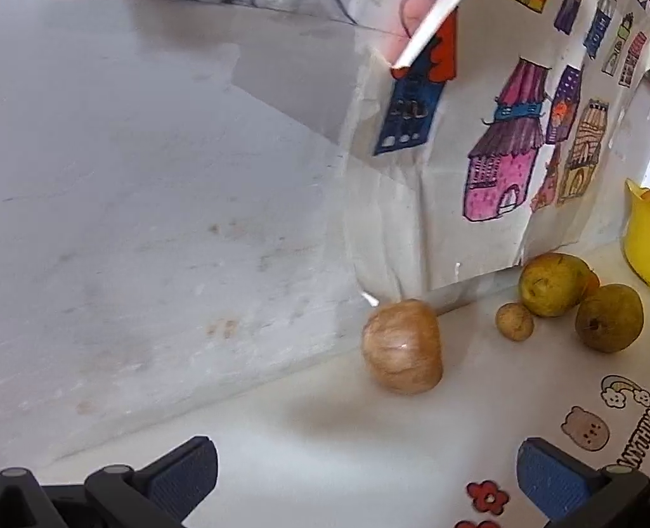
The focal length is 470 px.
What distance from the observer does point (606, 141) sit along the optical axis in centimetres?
38.8

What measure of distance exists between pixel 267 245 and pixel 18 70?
12.8cm

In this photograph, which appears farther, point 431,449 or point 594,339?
point 594,339

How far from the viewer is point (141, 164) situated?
15.3 cm

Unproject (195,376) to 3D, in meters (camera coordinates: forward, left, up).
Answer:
(0.212, 0.062, -0.052)

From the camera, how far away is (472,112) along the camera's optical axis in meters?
0.242

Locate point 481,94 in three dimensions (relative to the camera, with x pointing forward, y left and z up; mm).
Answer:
(237, -83, 96)

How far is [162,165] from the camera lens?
15.8 centimetres

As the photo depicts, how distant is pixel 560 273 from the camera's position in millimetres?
334

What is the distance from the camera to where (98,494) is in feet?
0.255

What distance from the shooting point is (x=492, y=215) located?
0.994ft

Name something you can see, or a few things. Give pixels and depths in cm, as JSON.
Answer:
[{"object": "small brown fruit", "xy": [513, 321], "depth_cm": 30.9}, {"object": "tan round fruit", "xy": [402, 347], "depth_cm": 22.9}]

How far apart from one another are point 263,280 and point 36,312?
10.3 centimetres

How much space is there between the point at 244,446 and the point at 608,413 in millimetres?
233

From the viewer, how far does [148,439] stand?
0.187 meters

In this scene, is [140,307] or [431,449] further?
[431,449]

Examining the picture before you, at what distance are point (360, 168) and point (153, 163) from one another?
9.7cm

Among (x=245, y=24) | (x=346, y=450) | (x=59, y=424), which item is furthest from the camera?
(x=346, y=450)
